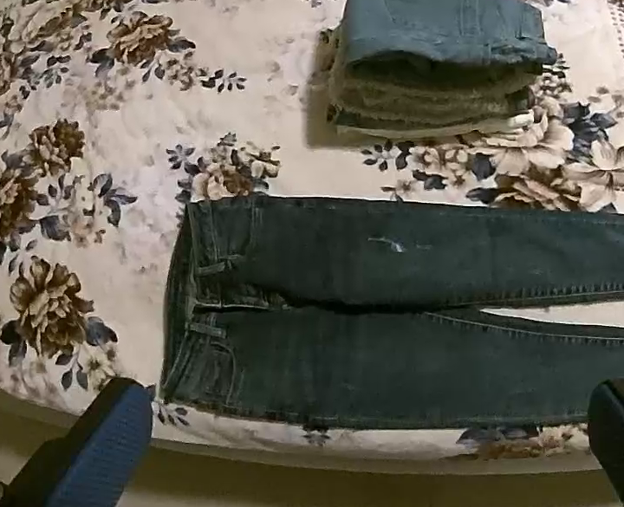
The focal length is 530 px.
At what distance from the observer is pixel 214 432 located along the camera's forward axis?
0.665m

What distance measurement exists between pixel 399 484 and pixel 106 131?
83.8 centimetres

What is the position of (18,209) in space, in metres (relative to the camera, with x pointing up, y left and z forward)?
(0.066, 0.491, 0.792)

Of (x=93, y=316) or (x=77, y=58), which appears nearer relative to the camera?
(x=93, y=316)

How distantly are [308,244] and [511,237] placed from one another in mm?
270

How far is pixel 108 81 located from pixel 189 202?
1.071 feet

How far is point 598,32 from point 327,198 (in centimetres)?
61.3

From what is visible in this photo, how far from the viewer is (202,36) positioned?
909 mm

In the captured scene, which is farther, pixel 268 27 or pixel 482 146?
pixel 268 27

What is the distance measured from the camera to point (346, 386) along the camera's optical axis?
0.646m

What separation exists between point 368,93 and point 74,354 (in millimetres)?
555

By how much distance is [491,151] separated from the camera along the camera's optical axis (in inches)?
28.81

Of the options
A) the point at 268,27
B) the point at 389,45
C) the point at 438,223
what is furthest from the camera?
the point at 268,27

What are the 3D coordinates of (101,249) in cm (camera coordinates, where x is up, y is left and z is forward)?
(0.3, 31.2, 74.9)

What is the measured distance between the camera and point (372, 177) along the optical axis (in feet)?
2.434

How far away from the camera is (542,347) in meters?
0.626

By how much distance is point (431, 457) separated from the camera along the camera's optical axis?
632mm

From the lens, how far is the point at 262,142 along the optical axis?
789 millimetres

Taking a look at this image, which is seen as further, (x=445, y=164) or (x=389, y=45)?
(x=445, y=164)

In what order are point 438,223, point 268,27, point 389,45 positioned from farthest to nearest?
1. point 268,27
2. point 438,223
3. point 389,45

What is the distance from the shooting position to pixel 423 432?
62.1 centimetres

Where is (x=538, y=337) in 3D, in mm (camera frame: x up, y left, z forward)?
(-110, -285, 631)

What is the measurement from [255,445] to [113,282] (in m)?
0.303
